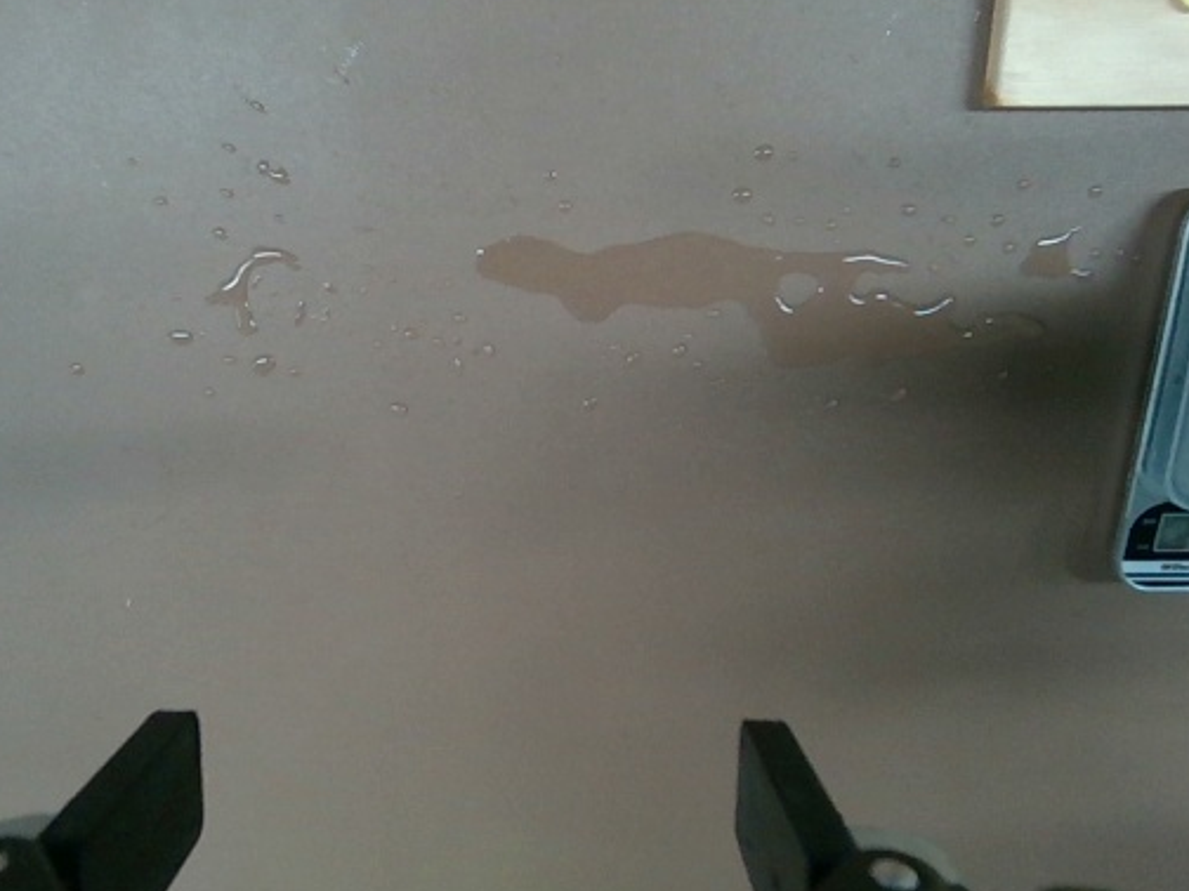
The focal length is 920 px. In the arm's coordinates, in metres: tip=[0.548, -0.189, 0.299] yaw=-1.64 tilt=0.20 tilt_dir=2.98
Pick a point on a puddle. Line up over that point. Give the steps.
Puddle: at (812, 307)
Where the gripper would land: (519, 377)
Error right in the image ≈ 0.144 m
Error up in the image ≈ 0.033 m
Image right, in the arm's axes = (cos(yaw), sin(yaw)) = (cos(-1.64), sin(-1.64)) = (-0.069, -0.998)
Image up, in the arm's axes = (-sin(yaw), cos(yaw)) = (0.998, -0.069)
Move = error right × image right + error up × image up = 0.144 × (-0.069, -0.998) + 0.033 × (0.998, -0.069) = (0.023, -0.146) m
Goal = tip + move = (0.548, -0.189) + (0.023, -0.146) = (0.571, -0.335) m
Distance to move = √(0.023² + (-0.146)²) = 0.148 m
Lined up already (within 0.02 m)? 0.148 ≥ 0.02, so no
